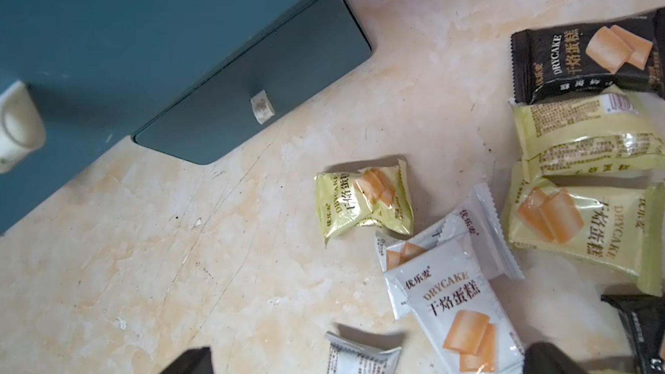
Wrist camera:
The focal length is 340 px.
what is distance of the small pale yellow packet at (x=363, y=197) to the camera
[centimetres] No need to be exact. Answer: 23
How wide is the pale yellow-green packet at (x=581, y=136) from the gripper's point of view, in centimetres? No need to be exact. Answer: 4
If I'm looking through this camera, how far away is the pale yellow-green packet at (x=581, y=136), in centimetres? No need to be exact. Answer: 19
